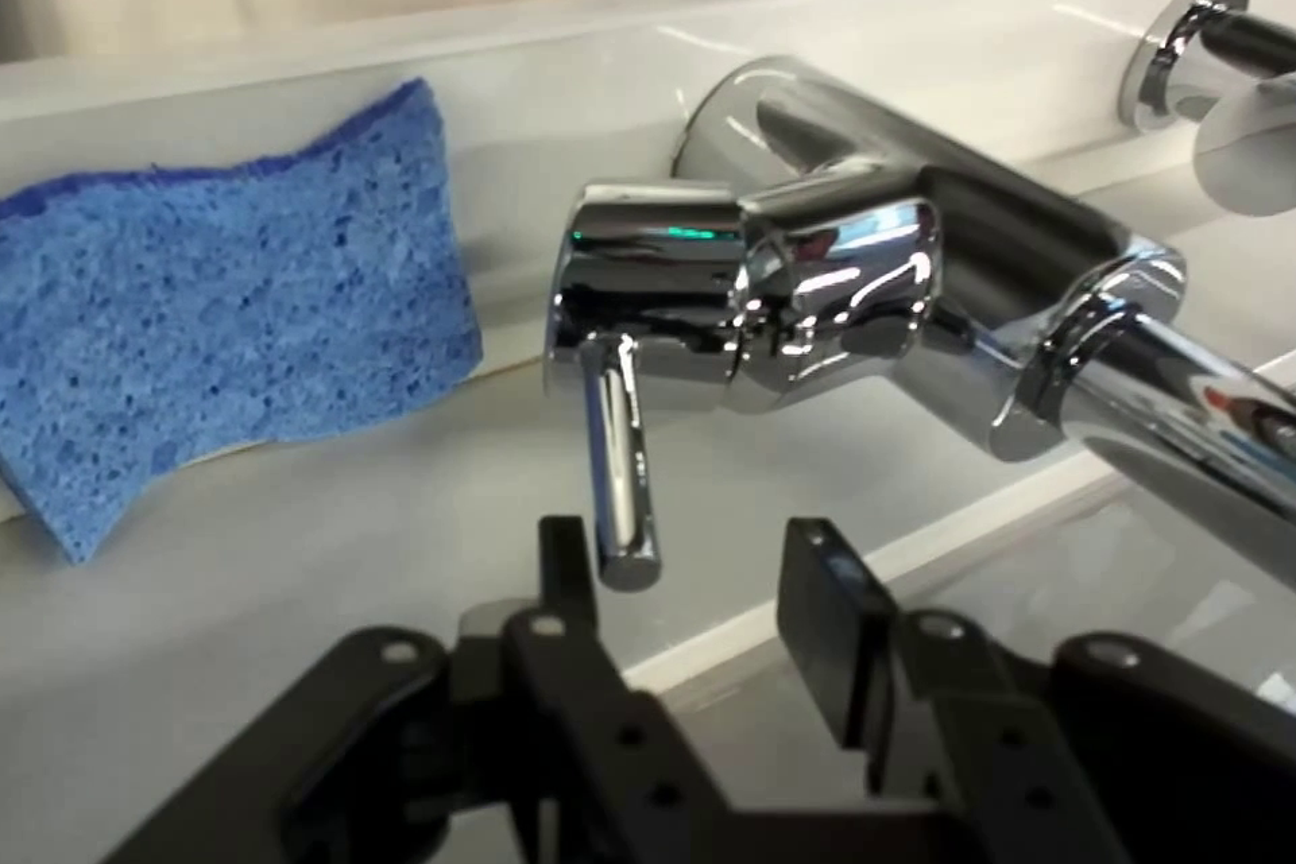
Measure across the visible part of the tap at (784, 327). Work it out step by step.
Actual size ≈ 12.9 cm
Endpoints: (548, 315), (1213, 351)
Apparent size = sqrt((1213 - 548)^2 + (351 - 315)^2) = 666 px
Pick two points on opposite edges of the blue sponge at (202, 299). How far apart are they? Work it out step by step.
Actual size ≈ 6.2 cm
Endpoints: (144, 172), (267, 440)
Apparent size = sqrt((267 - 144)^2 + (440 - 172)^2) = 295 px
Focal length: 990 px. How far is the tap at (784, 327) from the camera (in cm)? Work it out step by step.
Depth = focal length * actual size / apparent size = 990 * 12.9 / 666 = 19.2 cm
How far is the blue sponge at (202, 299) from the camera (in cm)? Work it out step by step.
Depth = focal length * actual size / apparent size = 990 * 6.2 / 295 = 20.8 cm
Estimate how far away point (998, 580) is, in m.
0.241
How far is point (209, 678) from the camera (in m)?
0.195
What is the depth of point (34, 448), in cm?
18.6
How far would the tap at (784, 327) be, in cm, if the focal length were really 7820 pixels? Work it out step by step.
Depth = focal length * actual size / apparent size = 7820 * 12.9 / 666 = 151.5 cm
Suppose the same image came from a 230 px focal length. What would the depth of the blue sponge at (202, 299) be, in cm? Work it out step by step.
Depth = focal length * actual size / apparent size = 230 * 6.2 / 295 = 4.8 cm
